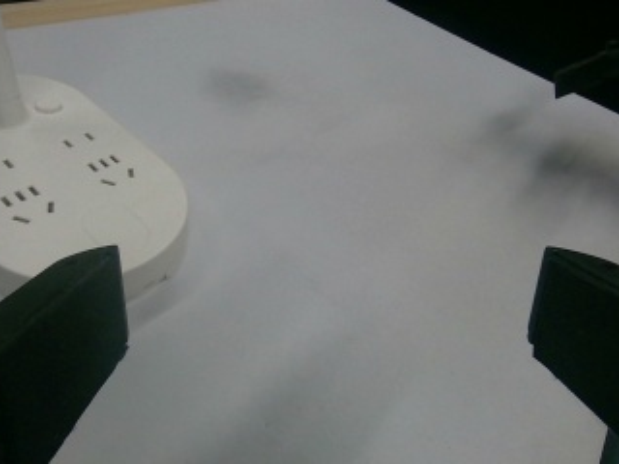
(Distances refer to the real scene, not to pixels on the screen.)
Straight-line distance, the point at (x=20, y=437) to the point at (x=426, y=308): 22cm.
Seen from the camera, the point at (x=182, y=51) lies at a depth of 38cm.
From the lens, the point at (x=260, y=391) is about 19cm away.
